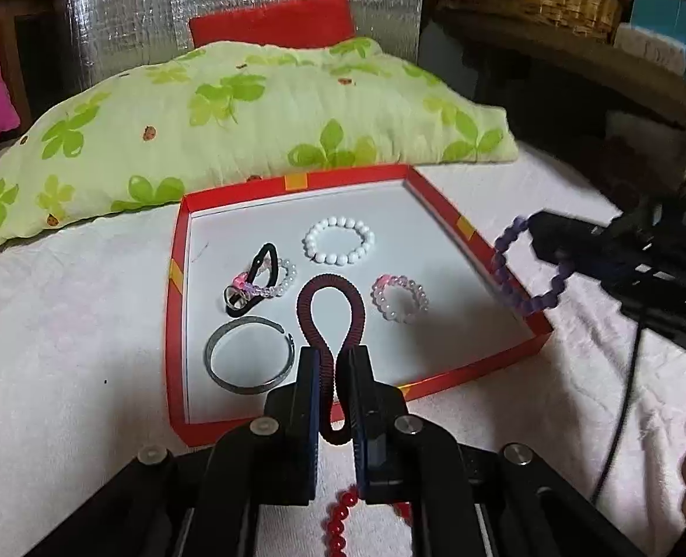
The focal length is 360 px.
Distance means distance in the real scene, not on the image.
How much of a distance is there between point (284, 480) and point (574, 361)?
27.2cm

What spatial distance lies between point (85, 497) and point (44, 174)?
15.35 inches

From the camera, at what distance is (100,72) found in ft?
2.298

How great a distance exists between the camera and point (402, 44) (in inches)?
33.50

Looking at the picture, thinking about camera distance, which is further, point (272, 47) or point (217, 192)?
point (272, 47)

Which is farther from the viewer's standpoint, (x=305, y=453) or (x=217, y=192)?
(x=217, y=192)

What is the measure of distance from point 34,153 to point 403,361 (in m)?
0.525

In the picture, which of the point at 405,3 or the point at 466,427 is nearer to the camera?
the point at 466,427

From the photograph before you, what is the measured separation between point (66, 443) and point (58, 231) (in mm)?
317

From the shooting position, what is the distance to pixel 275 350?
0.245 metres

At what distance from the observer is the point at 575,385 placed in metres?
0.229

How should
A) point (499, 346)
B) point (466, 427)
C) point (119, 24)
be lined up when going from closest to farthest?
point (466, 427) → point (499, 346) → point (119, 24)

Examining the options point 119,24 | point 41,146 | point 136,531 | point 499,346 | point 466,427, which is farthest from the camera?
point 119,24

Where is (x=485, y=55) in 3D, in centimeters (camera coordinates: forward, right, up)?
(90.7, 45.9, 69.9)

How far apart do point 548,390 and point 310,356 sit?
0.678ft

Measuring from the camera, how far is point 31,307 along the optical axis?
260mm

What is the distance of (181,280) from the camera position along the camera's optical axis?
0.918 feet

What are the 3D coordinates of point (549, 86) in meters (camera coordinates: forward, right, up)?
(0.808, 0.611, 0.551)

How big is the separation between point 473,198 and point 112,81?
56.2 cm

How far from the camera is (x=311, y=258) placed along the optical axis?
318 mm

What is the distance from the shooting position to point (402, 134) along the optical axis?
0.443 meters

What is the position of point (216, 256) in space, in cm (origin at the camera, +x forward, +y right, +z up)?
(31.8, -11.7, 2.0)

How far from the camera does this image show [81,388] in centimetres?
21.0
